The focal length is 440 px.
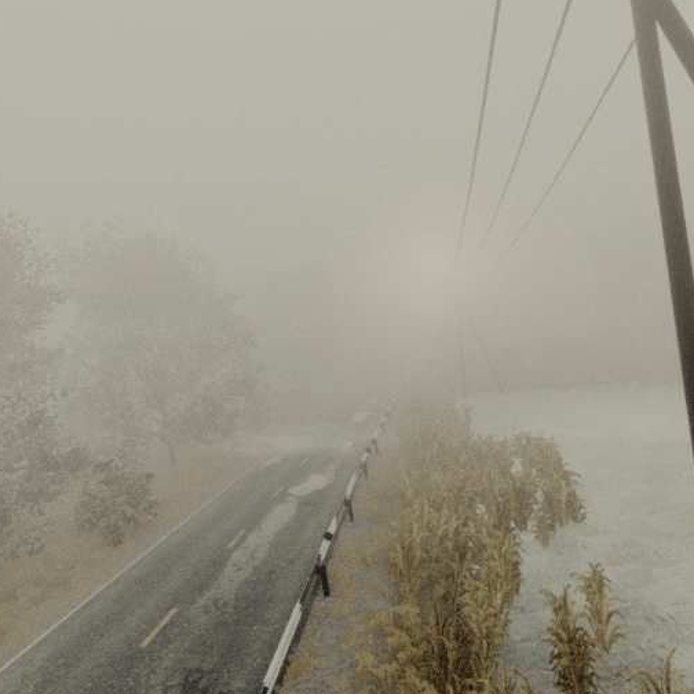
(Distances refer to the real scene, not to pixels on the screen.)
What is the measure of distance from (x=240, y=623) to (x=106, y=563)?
8.42 m

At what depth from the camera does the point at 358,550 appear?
1487cm

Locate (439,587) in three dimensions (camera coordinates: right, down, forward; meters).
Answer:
(2.43, 6.27, 11.59)

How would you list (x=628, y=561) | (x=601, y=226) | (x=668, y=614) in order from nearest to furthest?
(x=668, y=614) → (x=628, y=561) → (x=601, y=226)

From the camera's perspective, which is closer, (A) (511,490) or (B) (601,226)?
(A) (511,490)

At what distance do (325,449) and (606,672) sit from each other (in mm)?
21541

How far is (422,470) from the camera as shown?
2267 centimetres

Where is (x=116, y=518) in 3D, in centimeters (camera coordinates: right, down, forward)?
(-947, 704, 1845)

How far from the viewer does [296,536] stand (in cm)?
1622

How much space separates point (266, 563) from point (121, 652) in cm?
451

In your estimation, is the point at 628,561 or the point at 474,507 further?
the point at 474,507

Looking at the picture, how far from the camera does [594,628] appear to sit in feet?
30.4

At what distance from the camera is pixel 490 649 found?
8.57 metres

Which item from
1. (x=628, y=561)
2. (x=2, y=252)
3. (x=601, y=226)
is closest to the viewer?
(x=628, y=561)

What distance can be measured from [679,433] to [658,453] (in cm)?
395

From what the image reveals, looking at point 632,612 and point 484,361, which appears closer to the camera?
point 632,612

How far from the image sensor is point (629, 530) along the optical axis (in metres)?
14.1
